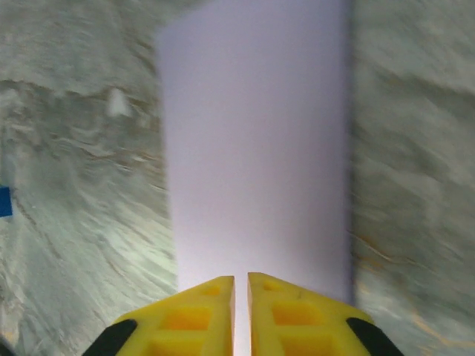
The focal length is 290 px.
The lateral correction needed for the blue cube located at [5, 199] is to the left.
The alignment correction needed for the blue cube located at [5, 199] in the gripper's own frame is 25.4 cm to the left and 8.3 cm down.
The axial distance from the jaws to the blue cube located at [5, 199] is 20.5 cm.
